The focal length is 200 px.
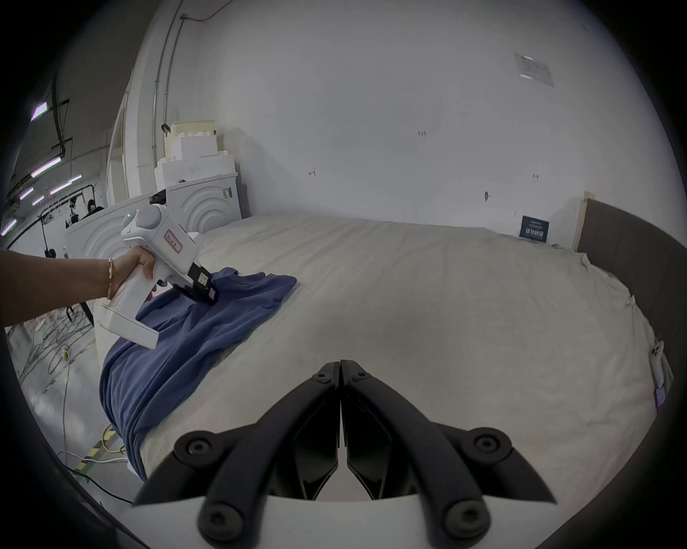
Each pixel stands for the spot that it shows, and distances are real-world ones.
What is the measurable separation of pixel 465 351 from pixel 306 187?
1227mm

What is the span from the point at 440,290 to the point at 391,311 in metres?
0.13

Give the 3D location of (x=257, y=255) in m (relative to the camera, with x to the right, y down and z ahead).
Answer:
(-0.277, -0.062, 0.615)

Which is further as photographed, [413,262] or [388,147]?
[388,147]

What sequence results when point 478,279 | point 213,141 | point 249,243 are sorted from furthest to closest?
point 213,141 → point 249,243 → point 478,279

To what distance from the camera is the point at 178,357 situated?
0.23 m

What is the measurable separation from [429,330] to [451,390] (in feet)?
0.37

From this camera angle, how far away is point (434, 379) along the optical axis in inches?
8.98

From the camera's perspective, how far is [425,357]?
10.27 inches

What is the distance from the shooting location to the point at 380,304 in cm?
37.5

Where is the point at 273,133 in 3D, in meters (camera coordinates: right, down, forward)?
(-0.476, -0.952, 1.106)

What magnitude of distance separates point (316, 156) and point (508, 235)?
1133 mm

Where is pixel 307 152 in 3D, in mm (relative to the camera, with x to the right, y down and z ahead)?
(-221, -748, 1086)

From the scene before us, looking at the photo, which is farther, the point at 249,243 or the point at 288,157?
the point at 288,157

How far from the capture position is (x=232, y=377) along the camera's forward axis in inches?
9.32

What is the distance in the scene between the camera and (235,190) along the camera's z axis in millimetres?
1273

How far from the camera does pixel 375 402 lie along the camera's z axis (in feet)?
0.22

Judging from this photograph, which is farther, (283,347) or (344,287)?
(344,287)

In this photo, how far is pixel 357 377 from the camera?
85 millimetres

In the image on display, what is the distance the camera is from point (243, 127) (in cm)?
116.3

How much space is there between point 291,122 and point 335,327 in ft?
4.27

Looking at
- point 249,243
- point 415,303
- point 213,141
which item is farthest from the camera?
point 213,141

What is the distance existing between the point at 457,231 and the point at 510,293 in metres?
0.51
